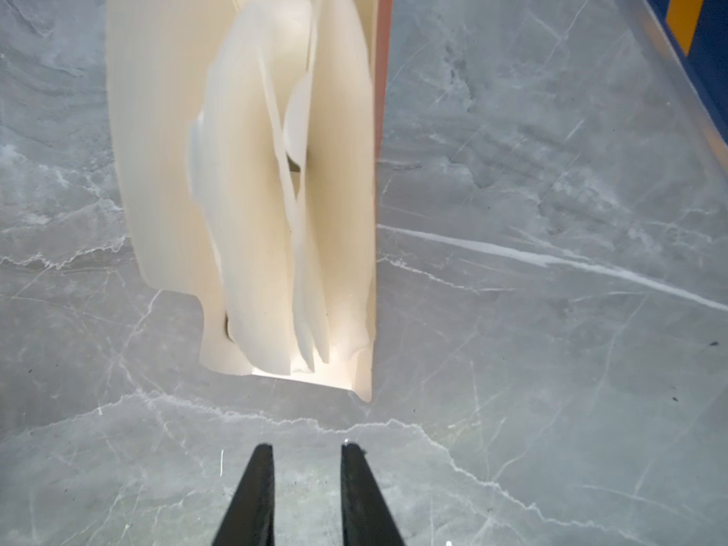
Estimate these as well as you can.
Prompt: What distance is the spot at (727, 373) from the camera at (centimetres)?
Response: The range from the camera to the spot at (727, 373) is 19.3 cm.

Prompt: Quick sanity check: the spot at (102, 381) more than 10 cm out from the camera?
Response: Yep.

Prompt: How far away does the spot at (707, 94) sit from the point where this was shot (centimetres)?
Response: The spot at (707, 94) has a depth from the camera of 25.6 cm.

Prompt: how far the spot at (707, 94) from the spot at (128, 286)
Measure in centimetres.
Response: The spot at (128, 286) lies at a distance from the spot at (707, 94) of about 37.4 cm.

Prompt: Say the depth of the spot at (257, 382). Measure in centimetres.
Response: From the viewpoint of this photo, the spot at (257, 382) is 17.6 cm away.

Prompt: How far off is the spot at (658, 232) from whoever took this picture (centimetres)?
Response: Measured from the camera, the spot at (658, 232) is 19.7 cm away.

